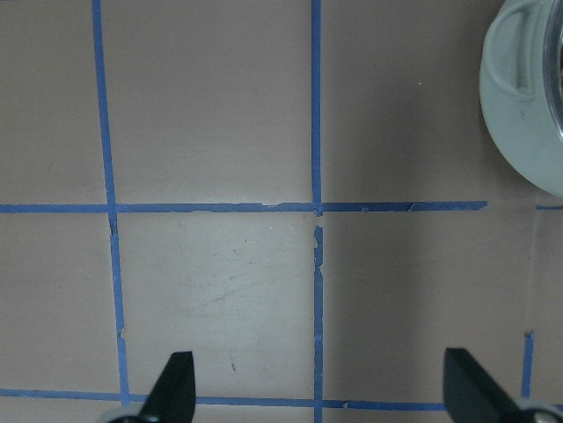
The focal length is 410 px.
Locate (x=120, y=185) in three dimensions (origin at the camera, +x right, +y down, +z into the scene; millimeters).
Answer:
(-190, -29, 467)

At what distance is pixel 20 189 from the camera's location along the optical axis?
476 millimetres

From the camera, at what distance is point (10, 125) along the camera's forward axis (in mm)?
465

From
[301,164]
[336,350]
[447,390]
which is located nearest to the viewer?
[447,390]

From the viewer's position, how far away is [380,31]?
423 mm

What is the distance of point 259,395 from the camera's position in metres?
0.49

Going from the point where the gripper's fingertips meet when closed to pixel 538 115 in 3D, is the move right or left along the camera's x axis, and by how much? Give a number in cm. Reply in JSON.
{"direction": "right", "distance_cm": 19.4}

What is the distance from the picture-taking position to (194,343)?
48.9cm

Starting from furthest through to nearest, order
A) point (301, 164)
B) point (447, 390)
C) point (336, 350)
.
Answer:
1. point (336, 350)
2. point (301, 164)
3. point (447, 390)

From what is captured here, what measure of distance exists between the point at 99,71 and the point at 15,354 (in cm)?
36.5

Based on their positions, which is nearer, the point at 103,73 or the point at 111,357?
the point at 103,73

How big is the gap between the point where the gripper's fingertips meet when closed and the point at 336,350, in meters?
0.34

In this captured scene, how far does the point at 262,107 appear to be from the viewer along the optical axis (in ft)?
1.45

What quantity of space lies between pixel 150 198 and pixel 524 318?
445 millimetres

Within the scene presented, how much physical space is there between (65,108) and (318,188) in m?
0.30

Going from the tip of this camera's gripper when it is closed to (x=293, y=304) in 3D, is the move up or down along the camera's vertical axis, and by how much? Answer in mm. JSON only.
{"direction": "down", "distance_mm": 50}

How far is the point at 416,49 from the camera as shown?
1.389 feet

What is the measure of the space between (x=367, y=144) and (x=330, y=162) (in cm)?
4.4

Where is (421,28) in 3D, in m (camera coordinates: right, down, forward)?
(0.141, -0.188, 0.420)

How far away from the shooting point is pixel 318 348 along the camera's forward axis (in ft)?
1.57

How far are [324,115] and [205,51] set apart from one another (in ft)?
0.48

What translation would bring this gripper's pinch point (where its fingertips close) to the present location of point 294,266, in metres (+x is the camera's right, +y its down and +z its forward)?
(-0.002, 0.005, 0.306)

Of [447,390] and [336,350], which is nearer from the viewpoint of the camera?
[447,390]

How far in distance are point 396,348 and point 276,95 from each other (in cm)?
31.8

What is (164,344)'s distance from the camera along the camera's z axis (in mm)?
492

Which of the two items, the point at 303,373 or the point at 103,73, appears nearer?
the point at 103,73

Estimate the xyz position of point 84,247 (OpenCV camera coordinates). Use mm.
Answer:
(-237, 43, 481)
